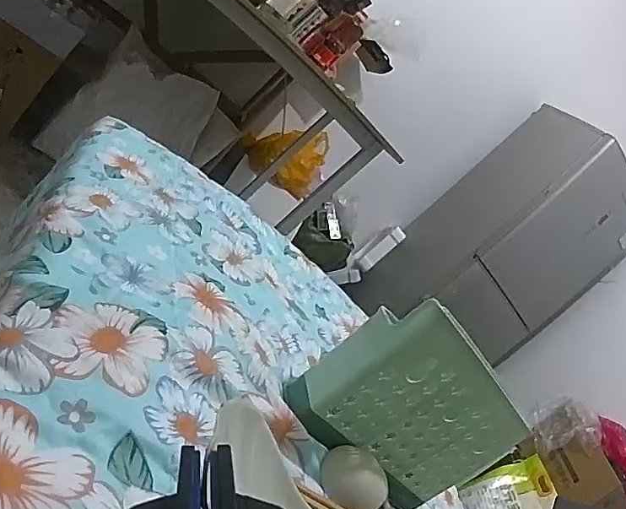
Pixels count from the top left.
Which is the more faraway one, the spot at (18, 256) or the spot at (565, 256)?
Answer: the spot at (565, 256)
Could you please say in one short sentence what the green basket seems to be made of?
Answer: The green basket seems to be made of plastic.
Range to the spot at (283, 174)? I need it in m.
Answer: 2.10 metres
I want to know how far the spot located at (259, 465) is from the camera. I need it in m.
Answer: 0.15 metres
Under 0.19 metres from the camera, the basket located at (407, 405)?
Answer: no
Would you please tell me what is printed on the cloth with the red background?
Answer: Flowers, but the background is light blue.
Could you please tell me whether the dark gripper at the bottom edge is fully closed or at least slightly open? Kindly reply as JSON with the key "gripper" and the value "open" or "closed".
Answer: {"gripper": "open"}
